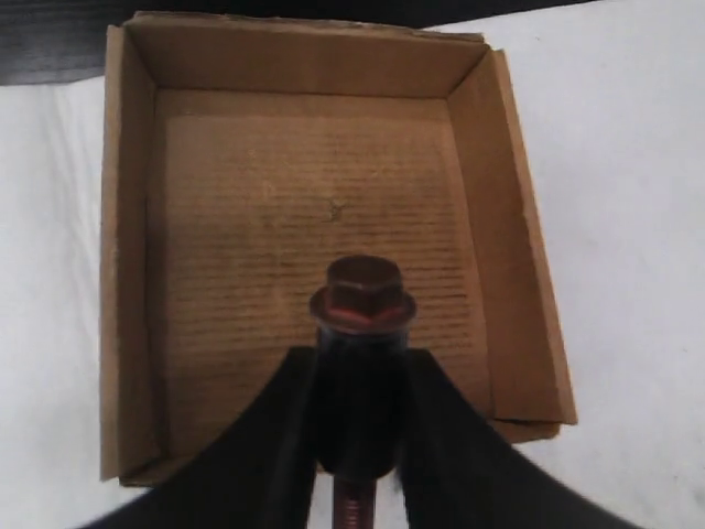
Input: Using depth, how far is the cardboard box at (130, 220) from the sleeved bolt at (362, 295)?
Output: Estimated: 12.5 centimeters.
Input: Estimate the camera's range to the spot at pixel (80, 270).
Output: Looks like 20.6 centimeters.
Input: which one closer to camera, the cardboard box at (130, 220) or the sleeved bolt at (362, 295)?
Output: The sleeved bolt is nearer the lens.
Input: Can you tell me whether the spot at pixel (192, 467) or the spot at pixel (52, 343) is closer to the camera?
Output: I'd say the spot at pixel (192, 467).
